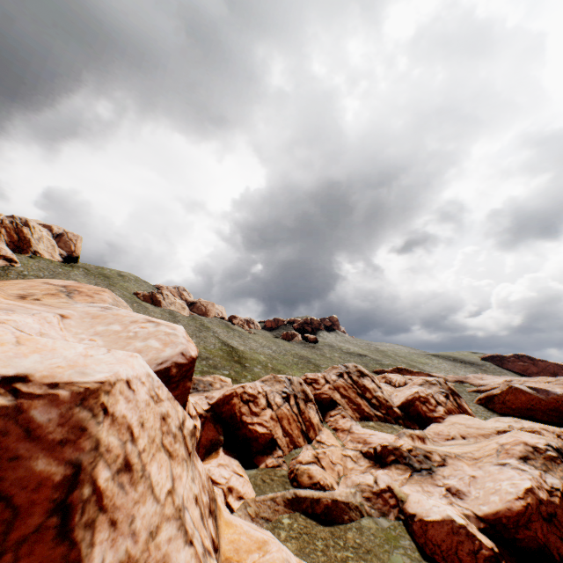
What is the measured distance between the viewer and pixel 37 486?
18.7 feet

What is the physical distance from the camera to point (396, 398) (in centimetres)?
4931

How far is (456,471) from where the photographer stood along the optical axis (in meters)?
27.5

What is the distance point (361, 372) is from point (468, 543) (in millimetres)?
31091

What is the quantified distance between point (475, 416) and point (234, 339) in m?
54.9

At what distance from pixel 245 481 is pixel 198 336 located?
49569 millimetres

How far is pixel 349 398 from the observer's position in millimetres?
44312

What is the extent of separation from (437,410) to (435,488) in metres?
22.1

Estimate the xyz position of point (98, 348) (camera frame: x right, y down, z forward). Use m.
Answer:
(-5.81, 2.13, 8.92)

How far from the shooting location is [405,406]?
148 ft

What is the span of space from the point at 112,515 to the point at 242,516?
19272mm

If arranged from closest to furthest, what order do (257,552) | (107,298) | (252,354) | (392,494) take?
(257,552) < (107,298) < (392,494) < (252,354)

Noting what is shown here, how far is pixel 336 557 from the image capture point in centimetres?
1917

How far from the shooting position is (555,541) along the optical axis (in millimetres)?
19469

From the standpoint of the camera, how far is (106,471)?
21.5 ft

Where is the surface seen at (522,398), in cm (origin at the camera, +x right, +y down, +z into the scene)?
(4372, 2126, 5097)

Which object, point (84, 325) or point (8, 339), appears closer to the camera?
point (8, 339)

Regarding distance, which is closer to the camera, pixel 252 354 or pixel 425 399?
pixel 425 399

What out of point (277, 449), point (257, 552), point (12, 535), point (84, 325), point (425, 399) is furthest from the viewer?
point (425, 399)

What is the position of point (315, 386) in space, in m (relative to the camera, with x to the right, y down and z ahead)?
(5.56, 17.26, 46.22)

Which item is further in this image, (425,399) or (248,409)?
(425,399)

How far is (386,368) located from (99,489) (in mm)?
79783

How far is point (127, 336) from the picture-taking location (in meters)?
14.5
